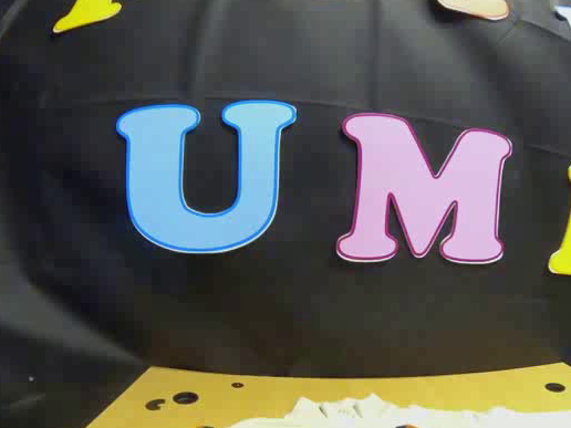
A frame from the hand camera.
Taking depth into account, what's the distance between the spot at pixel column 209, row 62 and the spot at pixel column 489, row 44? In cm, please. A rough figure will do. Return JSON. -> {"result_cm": 61}
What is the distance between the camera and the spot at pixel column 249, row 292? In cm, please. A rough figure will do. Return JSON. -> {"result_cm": 68}
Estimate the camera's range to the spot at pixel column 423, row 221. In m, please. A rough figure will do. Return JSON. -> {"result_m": 0.64}
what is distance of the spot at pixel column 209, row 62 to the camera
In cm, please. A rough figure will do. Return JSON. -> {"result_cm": 65}
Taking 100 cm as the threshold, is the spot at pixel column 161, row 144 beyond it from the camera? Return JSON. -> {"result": false}
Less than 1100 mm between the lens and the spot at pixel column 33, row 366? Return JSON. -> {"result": true}
